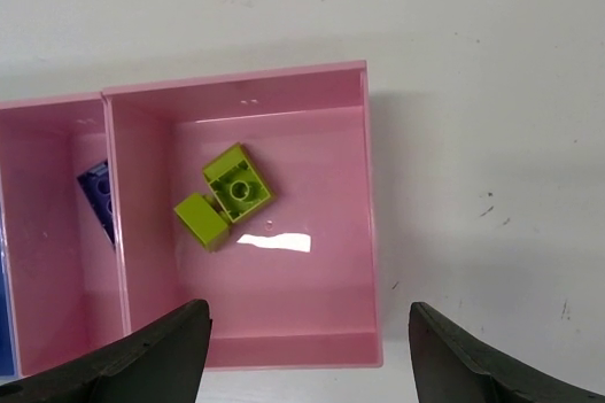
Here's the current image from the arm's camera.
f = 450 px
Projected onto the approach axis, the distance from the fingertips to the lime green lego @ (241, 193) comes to 14.9 cm.
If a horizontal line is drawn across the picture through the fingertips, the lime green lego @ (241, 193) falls above it.
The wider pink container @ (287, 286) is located 17.5 cm from the end effector's fingertips.
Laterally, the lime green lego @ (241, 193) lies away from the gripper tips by 5.2 cm to the left.
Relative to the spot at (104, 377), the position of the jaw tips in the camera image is higher.
